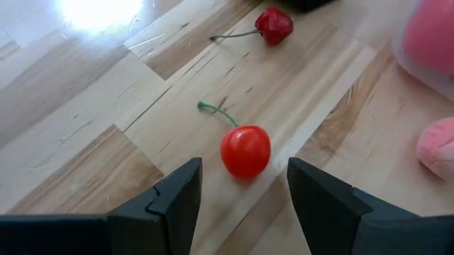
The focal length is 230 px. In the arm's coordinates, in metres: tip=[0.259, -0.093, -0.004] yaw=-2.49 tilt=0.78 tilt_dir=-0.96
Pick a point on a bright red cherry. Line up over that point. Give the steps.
Bright red cherry: pixel (244, 150)
Going straight down, the gripper lands at: (249, 169)
Error right in the picture ≈ -0.003 m
Error up in the picture ≈ 0.007 m
Picture right, in the arm's axes = (cos(yaw), sin(yaw)) = (cos(-2.49), sin(-2.49)) = (-0.795, -0.606)
Picture up, in the arm's axes = (-sin(yaw), cos(yaw)) = (0.606, -0.795)
Move = error right × picture right + error up × picture up = -0.003 × (-0.795, -0.606) + 0.007 × (0.606, -0.795) = (0.007, -0.004) m
Target = tip + move = (0.259, -0.093) + (0.007, -0.004) = (0.266, -0.097) m
Length of the move = √(0.007² + (-0.004)²) = 0.008 m
Lined up before the move (within 0.02 m)? 0.008 < 0.02, so yes
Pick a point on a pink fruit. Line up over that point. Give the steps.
Pink fruit: pixel (436, 147)
Going straight down, the gripper lands at: (249, 169)
Error right in the picture ≈ 0.089 m
Error up in the picture ≈ 0.009 m
Picture right, in the arm's axes = (cos(yaw), sin(yaw)) = (cos(-2.49), sin(-2.49)) = (-0.795, -0.606)
Picture up, in the arm's axes = (-sin(yaw), cos(yaw)) = (0.606, -0.795)
Move = error right × picture right + error up × picture up = 0.089 × (-0.795, -0.606) + 0.009 × (0.606, -0.795) = (-0.065, -0.061) m
Target = tip + move = (0.259, -0.093) + (-0.065, -0.061) = (0.194, -0.154) m
Length of the move = √((-0.065)² + (-0.061)²) = 0.089 m
Lined up before the move (within 0.02 m)? 0.089 ≥ 0.02, so no
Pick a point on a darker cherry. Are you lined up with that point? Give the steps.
Darker cherry: pixel (274, 24)
Going straight down, the gripper lands at: (249, 169)
Error right in the picture ≈ 0.017 m
Error up in the picture ≈ 0.089 m
Picture right, in the arm's axes = (cos(yaw), sin(yaw)) = (cos(-2.49), sin(-2.49)) = (-0.795, -0.606)
Picture up, in the arm's axes = (-sin(yaw), cos(yaw)) = (0.606, -0.795)
Move = error right × picture right + error up × picture up = 0.017 × (-0.795, -0.606) + 0.089 × (0.606, -0.795) = (0.040, -0.081) m
Target = tip + move = (0.259, -0.093) + (0.040, -0.081) = (0.299, -0.174) m
Length of the move = √(0.040² + (-0.081)²) = 0.090 m
Lined up (within 0.02 m)? 0.090 ≥ 0.02, so no
